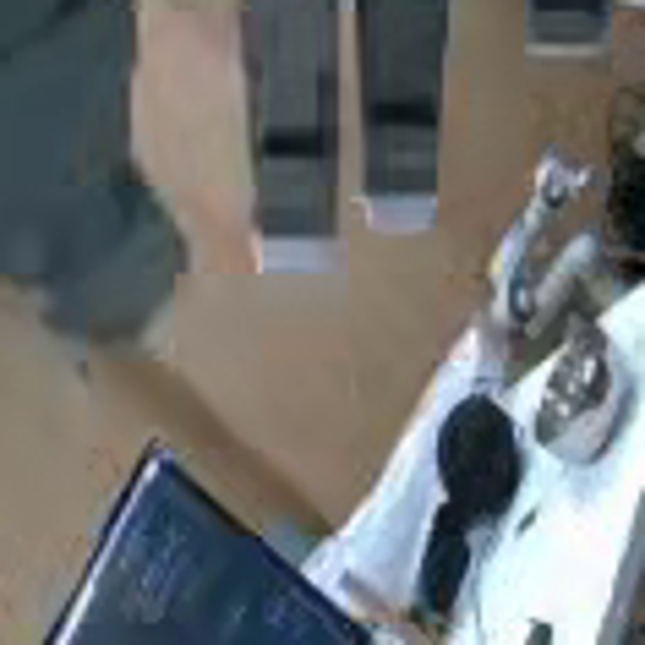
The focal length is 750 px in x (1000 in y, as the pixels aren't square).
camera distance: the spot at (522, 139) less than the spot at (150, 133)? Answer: No
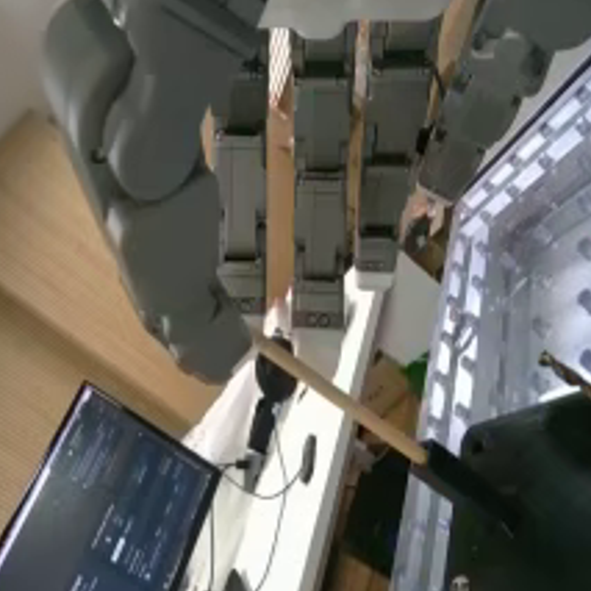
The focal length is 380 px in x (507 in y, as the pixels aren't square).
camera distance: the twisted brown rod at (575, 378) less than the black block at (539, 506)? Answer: Yes
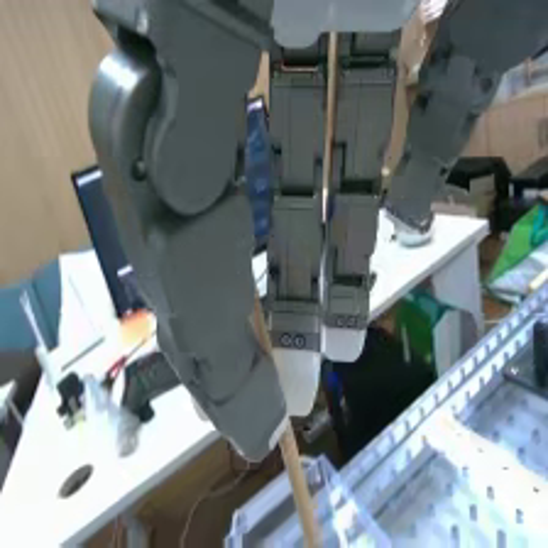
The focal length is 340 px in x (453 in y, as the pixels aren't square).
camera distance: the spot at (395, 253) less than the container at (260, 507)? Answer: No
